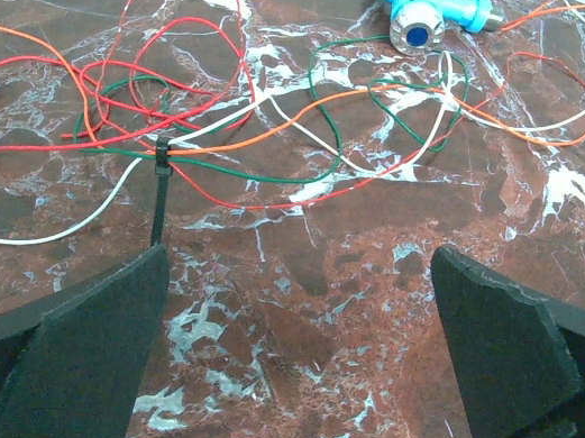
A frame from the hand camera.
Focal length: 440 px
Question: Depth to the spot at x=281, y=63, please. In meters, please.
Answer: 0.302 meters

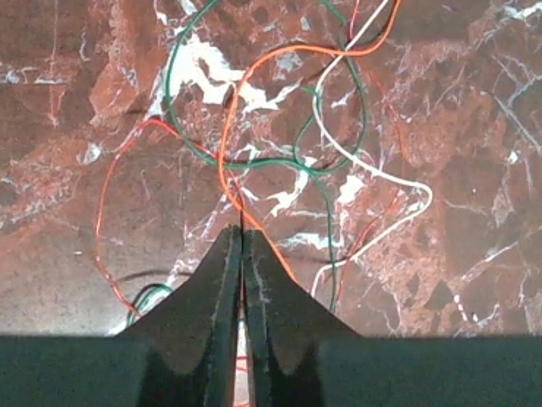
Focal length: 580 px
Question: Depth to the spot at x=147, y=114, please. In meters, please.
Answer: 0.278 meters

